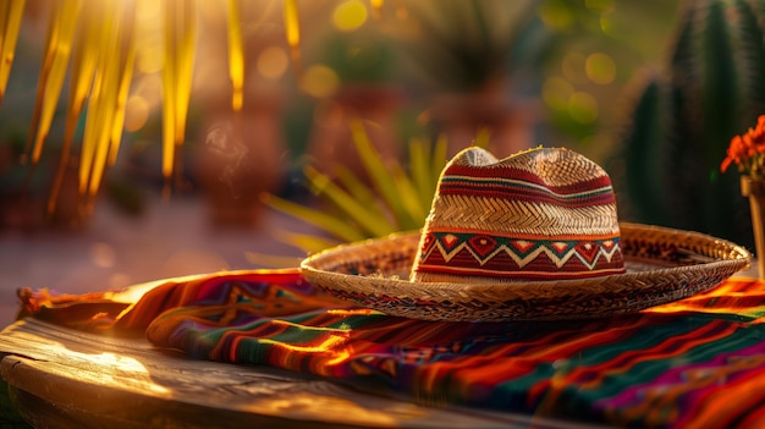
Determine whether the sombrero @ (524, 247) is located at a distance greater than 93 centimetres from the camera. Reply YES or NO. YES
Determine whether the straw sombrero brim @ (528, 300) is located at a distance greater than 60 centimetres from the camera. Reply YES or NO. YES
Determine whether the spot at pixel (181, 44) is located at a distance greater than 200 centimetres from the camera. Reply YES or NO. NO
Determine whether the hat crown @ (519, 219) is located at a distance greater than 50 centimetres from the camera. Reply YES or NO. YES
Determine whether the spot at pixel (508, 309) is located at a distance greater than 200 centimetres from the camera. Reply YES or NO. NO
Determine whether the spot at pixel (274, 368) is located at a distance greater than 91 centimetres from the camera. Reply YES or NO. YES
